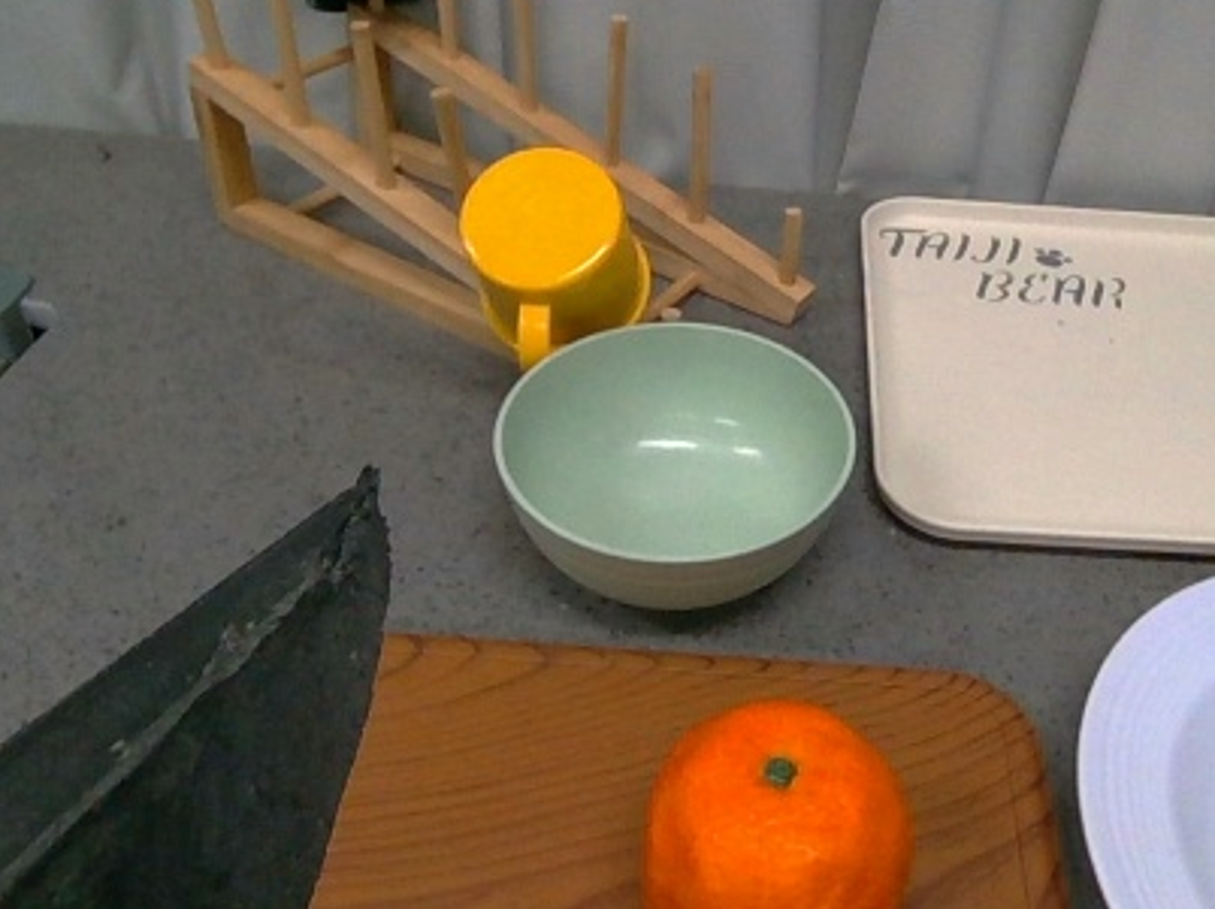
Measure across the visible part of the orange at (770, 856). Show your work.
Real size: about 7.1 cm
Edges: (642, 856), (914, 856)
Size in the image = 914 - 642 = 272 px
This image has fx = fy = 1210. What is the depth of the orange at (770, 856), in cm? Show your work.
Distance = focal length * real size / size in the image = 1210 * 7.1 / 272 = 31.6 cm
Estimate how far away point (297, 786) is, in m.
0.083
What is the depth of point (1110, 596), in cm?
48.2
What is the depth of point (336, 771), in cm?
9.0
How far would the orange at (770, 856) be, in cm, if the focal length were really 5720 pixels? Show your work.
Distance = focal length * real size / size in the image = 5720 * 7.1 / 272 = 149.3 cm
